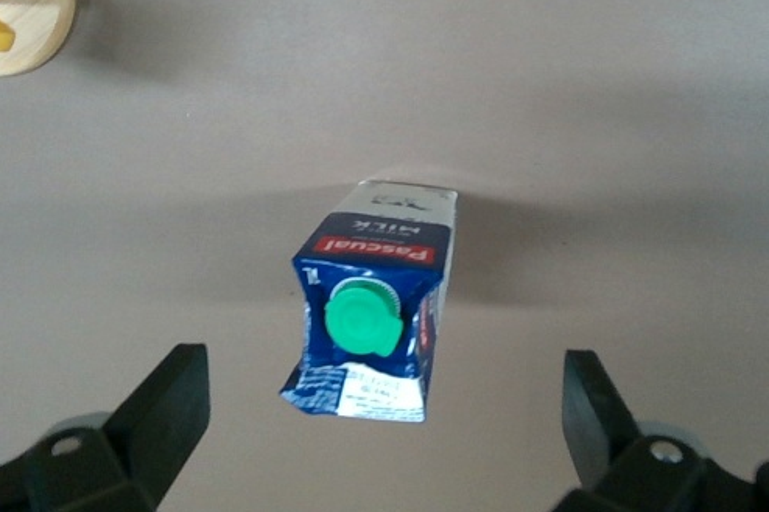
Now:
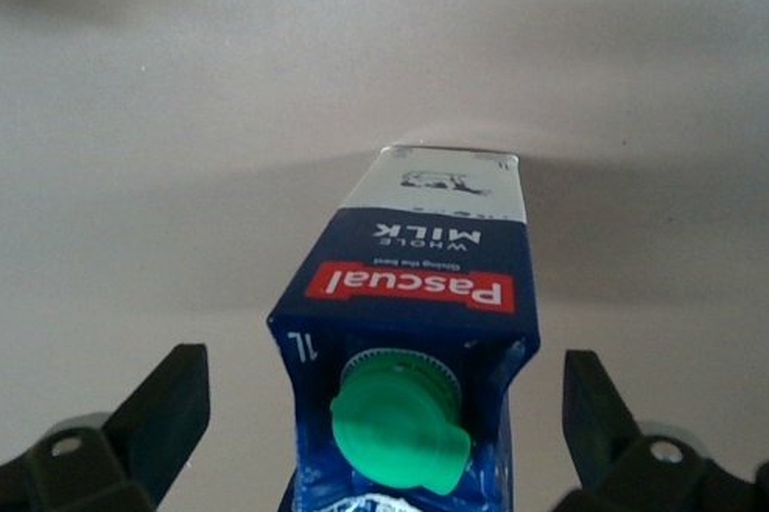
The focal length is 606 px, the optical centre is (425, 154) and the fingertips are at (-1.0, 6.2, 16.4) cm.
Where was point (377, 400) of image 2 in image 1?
[351, 304]
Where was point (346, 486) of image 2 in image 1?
[329, 360]
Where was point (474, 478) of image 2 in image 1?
[403, 348]
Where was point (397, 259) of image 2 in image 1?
[367, 237]
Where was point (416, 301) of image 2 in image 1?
[376, 255]
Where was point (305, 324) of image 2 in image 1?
[313, 264]
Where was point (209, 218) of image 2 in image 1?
[223, 227]
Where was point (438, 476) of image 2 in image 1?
[383, 345]
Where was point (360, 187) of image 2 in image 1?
[344, 202]
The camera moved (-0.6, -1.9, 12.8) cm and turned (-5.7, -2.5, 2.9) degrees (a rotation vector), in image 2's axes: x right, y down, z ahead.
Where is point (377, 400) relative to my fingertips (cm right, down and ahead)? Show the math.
In image 1: (351, 304)
Lens distortion: small
Without the rotation = (351, 304) rotated by (5.7, 2.5, -2.9) degrees = (385, 244)
Shift in y = 244 - 400 = -156 px
Pixels from centre = 244 - 154 = 90 px
Depth = (focal length × move down - pixels from centre × move ahead) / shift = (606 × (-1.9) - 90 × 12.8) / (-156) = (-1151.4 - 1152) / (-156) = -2303.4 / (-156) = 14.8 cm
Right of the camera = (x - centre x) × depth / focal length = (377 - 425) × 14.8 / 606 = -1.2 cm
Down from the camera = (y - centre y) × depth / focal length = (400 - 154) × 14.8 / 606 = 6.0 cm
From the fingertips = (right, down, depth) - fingertips = (-1.2, 6.0, 14.8) - (-1.0, 6.2, 16.4) = (-0.2, -0.2, -1.6) cm
Would closing now pinch that exact spot? yes
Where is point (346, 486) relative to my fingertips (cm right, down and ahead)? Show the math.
In image 1: (329, 360)
Lens distortion: small
Without the rotation = (329, 360) rotated by (5.7, 2.5, -2.9) degrees = (367, 298)
Shift in y = 298 - 486 = -188 px
Pixels from centre = 298 - 154 = 144 px
Depth = (focal length × move down - pixels from centre × move ahead) / shift = (606 × (-1.9) - 144 × 12.8) / (-188) = (-1151.4 - 1843.2) / (-188) = -2994.6 / (-188) = 15.9 cm
Right of the camera = (x - centre x) × depth / focal length = (346 - 425) × 15.9 / 606 = -2.1 cm
Down from the camera = (y - centre y) × depth / focal length = (486 - 154) × 15.9 / 606 = 8.7 cm
From the fingertips = (right, down, depth) - fingertips = (-2.1, 8.7, 15.9) - (-1.0, 6.2, 16.4) = (-1.1, 2.5, -0.5) cm
Would closing now pinch that exact spot? no
